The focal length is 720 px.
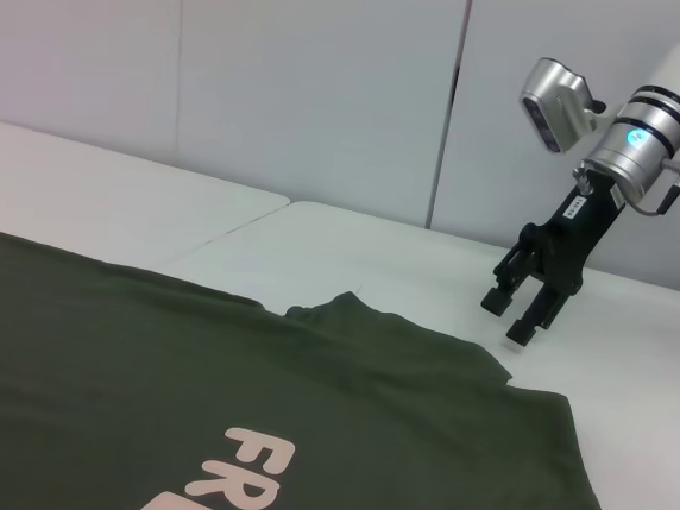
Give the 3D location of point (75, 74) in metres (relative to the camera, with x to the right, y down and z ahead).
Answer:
(-0.381, -0.261, 1.053)

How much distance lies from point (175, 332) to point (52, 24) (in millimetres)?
670

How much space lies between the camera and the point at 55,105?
1.081 m

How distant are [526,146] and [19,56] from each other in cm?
74.1

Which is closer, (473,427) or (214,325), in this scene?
(473,427)

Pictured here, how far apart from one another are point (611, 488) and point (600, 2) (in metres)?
0.534

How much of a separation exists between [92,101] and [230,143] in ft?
0.742

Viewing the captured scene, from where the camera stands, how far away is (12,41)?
1071 mm

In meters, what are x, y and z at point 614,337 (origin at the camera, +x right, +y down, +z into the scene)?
(0.257, 0.077, 0.688)

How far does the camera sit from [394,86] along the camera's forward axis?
0.892 metres

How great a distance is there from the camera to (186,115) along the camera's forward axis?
1011 millimetres

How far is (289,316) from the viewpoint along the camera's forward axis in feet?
1.995

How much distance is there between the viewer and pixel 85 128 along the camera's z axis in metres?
1.077

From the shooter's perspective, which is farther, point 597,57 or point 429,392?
point 597,57

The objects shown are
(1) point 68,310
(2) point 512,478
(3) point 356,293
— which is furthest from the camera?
(3) point 356,293

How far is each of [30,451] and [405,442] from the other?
22.9 centimetres

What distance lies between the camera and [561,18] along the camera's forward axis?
0.802 meters

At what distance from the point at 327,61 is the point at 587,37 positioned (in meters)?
0.306

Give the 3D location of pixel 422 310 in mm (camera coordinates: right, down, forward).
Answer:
(78, 53, 687)

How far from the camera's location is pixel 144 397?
1.587 ft

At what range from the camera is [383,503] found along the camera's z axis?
16.36 inches

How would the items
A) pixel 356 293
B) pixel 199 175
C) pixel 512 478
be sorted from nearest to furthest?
pixel 512 478 < pixel 356 293 < pixel 199 175
